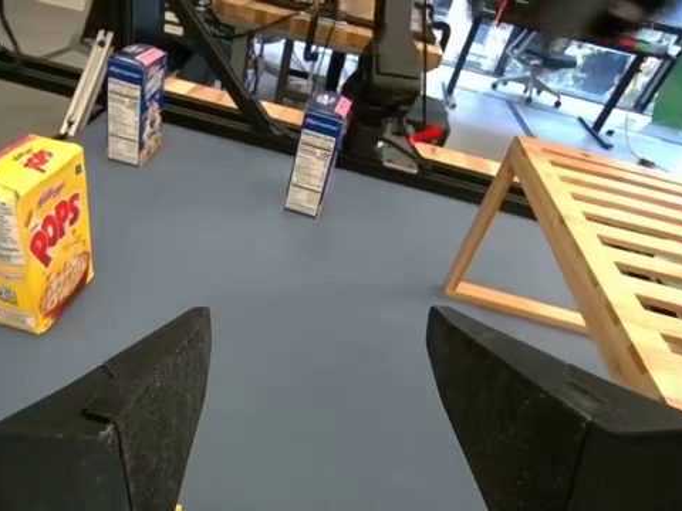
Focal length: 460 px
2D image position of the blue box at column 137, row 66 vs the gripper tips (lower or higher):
higher
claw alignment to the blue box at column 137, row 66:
left: 16.4 centimetres and up: 6.6 centimetres
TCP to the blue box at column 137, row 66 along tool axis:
40.9 centimetres
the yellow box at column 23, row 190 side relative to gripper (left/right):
left
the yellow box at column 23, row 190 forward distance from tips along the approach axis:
16.5 centimetres
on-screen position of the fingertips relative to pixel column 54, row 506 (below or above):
above
